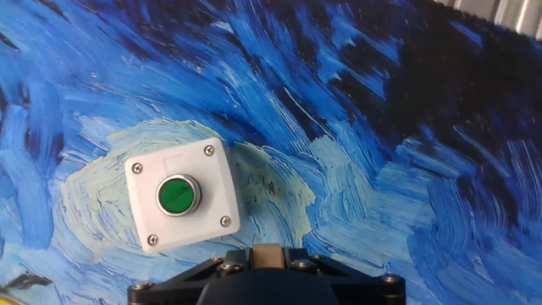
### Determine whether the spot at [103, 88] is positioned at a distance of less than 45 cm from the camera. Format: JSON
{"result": true}

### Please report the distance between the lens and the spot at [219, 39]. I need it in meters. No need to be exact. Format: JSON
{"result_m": 0.34}

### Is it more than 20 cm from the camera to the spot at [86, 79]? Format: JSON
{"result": true}

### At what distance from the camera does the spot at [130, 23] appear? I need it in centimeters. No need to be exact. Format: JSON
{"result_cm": 34}

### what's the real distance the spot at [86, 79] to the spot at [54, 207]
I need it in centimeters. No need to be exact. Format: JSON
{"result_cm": 12}

